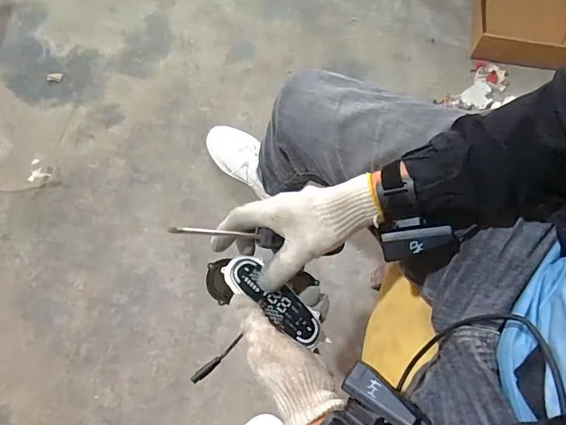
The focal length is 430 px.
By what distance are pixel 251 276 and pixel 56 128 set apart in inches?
32.75

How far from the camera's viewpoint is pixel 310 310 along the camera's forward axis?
494mm

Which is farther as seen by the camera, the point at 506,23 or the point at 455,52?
the point at 506,23

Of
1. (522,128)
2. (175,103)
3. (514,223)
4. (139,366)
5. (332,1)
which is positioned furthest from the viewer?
(332,1)

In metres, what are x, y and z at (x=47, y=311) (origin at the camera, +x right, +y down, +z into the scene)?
(-0.495, 0.206, 0.901)

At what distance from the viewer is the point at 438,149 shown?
41.1cm

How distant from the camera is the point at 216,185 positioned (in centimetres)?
99.0

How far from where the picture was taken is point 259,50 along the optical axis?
1.110 m

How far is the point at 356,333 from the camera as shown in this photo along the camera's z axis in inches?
34.92

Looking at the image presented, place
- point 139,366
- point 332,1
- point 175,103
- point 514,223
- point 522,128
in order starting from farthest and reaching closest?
1. point 332,1
2. point 175,103
3. point 139,366
4. point 514,223
5. point 522,128

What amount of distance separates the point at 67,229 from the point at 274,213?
0.686 meters

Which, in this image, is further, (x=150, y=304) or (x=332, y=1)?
(x=332, y=1)

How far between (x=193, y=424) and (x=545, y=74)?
1126 mm

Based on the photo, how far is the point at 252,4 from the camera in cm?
114.9

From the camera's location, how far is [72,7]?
1.145 m

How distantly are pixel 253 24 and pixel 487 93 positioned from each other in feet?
2.023

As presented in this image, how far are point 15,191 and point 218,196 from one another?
1.531ft

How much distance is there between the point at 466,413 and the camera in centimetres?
39.9

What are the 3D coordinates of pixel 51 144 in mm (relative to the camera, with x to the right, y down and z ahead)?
(-568, -169, 1039)

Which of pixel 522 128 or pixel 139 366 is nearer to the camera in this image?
pixel 522 128

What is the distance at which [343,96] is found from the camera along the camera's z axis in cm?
49.9

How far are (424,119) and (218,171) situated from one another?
0.607 metres

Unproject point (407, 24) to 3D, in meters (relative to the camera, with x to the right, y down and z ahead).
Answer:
(0.329, -0.499, 1.135)
